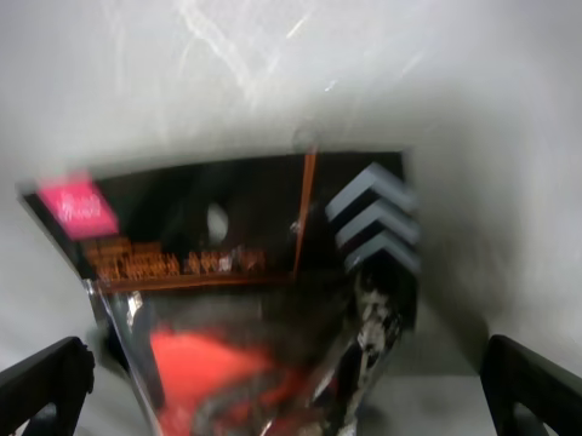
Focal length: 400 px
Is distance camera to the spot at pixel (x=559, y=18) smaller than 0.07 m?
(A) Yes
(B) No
B
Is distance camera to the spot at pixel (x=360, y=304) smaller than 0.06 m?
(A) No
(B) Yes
A
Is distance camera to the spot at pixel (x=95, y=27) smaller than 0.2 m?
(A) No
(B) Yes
B
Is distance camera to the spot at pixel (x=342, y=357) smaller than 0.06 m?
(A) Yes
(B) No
B
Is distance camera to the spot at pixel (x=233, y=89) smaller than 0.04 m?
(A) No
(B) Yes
A
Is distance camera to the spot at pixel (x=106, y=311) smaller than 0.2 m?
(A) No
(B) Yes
B
